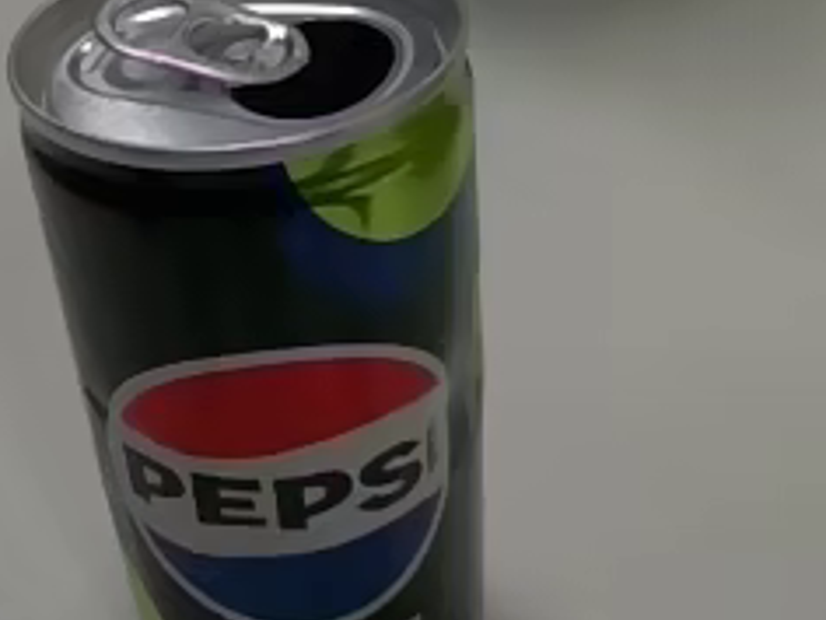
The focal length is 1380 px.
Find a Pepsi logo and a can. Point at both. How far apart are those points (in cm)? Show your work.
Pepsi logo: pixel (271, 485), depth ≈ 16.3 cm
Can: pixel (260, 222), depth ≈ 14.3 cm
Offset in the image plane ≈ 3.1 cm
Depth offset = 16.3 − 14.3 = 2.0 cm
Total distance = √(offset in the image plane² + depth offset²) = √(3.1² + 2.0²) = 3.7 cm
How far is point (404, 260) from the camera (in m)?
0.152
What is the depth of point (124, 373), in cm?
15.9
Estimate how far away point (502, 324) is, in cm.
27.3
